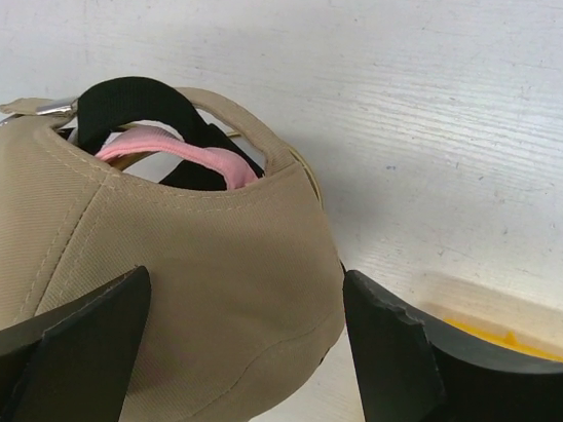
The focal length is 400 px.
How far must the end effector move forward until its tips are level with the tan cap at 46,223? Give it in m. approx. 0.005 meters
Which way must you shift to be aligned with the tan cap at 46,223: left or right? left
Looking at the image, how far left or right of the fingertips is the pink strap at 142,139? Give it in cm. 3.6 centimeters left
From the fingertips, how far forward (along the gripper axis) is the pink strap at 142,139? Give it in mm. approx. 32 millimeters
